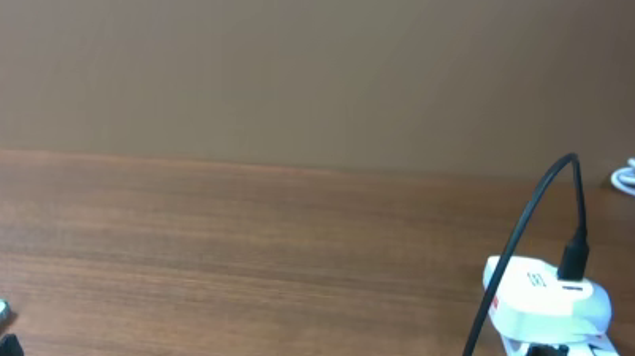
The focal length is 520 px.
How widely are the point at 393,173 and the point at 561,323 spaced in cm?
32.7

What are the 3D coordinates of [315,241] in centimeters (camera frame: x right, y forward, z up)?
(-0.3, 49.2, -6.1)

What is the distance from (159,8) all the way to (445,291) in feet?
1.41

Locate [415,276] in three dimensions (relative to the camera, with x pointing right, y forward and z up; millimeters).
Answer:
(83, 447, -84)

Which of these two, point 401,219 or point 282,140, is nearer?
point 401,219

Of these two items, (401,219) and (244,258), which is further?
(401,219)

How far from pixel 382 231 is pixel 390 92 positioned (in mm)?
179

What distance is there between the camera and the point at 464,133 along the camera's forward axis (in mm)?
625

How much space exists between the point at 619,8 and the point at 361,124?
29.1cm

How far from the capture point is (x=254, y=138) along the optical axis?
0.64 m

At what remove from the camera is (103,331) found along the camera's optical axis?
0.36 m

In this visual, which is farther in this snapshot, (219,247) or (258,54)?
(258,54)

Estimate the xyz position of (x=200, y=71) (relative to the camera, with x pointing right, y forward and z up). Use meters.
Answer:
(-0.140, 0.604, 0.126)

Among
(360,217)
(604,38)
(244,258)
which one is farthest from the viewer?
(604,38)

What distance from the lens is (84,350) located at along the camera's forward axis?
343mm

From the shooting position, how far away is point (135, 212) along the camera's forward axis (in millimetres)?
521

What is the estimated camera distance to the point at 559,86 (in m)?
0.60

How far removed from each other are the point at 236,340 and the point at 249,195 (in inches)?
8.96

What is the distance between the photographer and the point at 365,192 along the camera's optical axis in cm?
59.0

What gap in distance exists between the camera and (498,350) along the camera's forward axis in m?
0.37

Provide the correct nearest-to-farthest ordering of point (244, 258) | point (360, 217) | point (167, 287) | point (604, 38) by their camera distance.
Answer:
point (167, 287)
point (244, 258)
point (360, 217)
point (604, 38)

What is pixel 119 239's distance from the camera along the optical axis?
47.2 cm

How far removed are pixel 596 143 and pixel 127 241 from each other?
534 millimetres
